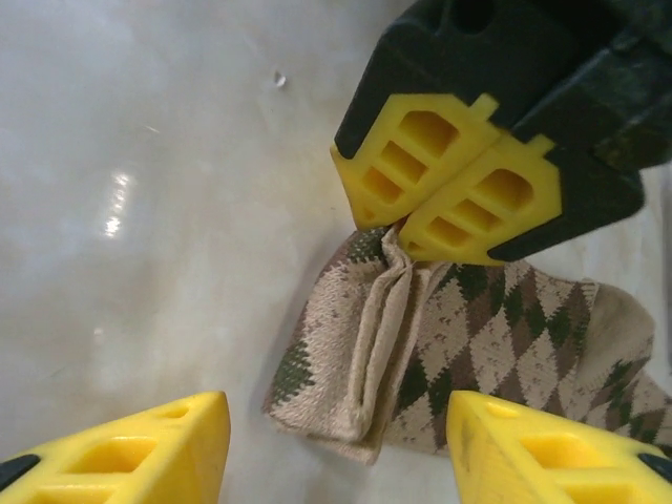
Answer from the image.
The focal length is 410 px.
Query: The surface at [413, 385] is how far from the camera?
Result: 13.2 cm
Query: How far apart are the surface at [449, 143] and the surface at [462, 36] in real space, point to point?
Result: 2.0 cm
Query: How much distance separates the camera from the surface at [263, 401]?
Result: 11.3 cm
Query: Give me the range from the camera to the surface at [462, 36].
Result: 6.0 cm
Query: What's the difference between how far the surface at [370, 197] is and how far the surface at [605, 462] is from the camera?
Result: 4.3 cm
Query: Kindly provide the distance between the surface at [370, 197] and the surface at [504, 205].
Result: 3.4 cm
